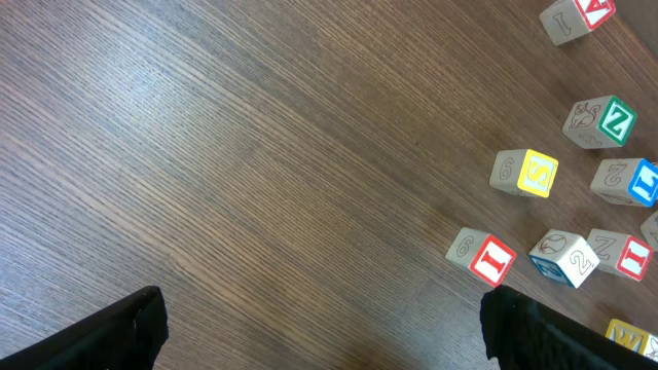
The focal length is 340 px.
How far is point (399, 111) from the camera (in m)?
0.249
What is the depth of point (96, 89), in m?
0.206
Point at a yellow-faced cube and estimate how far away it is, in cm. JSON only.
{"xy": [524, 171], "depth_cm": 24.0}
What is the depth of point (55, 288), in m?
0.205
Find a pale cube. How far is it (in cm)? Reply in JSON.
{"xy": [562, 256], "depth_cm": 25.3}
